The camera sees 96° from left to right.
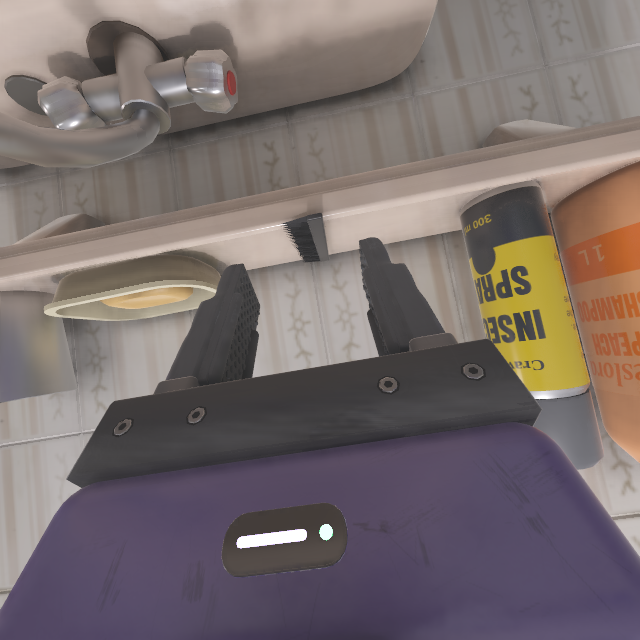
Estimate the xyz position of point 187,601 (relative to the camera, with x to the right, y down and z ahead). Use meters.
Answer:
(-0.018, 0.039, 0.040)

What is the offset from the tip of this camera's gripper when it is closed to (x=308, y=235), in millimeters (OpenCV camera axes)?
(-2, -42, 73)

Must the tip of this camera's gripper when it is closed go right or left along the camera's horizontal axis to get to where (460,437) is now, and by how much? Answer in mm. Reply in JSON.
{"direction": "right", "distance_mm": 32}

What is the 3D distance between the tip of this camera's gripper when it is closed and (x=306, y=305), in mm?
176

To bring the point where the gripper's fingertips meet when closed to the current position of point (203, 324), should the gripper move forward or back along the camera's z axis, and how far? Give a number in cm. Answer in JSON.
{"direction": "back", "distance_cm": 4.3}

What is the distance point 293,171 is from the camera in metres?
0.34

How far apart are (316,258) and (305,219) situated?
0.12 metres

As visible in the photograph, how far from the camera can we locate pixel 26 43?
236mm

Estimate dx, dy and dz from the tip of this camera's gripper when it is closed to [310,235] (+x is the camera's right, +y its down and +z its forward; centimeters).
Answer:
(0.0, -4.2, 7.3)

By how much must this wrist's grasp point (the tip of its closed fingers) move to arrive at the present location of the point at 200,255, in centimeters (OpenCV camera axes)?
(-10.1, -3.5, 10.8)

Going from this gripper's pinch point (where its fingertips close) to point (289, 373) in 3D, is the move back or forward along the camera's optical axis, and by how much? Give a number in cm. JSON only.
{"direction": "back", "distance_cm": 8.2}

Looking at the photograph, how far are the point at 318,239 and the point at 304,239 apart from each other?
0.01 meters

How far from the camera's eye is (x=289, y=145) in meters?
0.34

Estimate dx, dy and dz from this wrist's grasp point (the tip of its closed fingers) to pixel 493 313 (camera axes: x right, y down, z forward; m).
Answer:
(0.146, 0.018, 0.079)

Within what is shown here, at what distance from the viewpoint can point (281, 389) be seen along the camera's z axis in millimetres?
66

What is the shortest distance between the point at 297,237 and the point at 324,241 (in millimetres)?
28

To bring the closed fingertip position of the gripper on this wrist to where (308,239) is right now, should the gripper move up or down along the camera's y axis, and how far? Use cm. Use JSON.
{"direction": "up", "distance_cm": 4.2}

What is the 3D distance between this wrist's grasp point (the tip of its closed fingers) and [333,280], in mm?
178

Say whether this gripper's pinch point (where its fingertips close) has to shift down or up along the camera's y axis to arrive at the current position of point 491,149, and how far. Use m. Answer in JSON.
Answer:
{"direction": "up", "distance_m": 0.095}

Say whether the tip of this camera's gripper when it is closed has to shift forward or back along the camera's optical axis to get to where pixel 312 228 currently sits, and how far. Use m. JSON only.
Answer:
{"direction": "forward", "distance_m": 0.055}
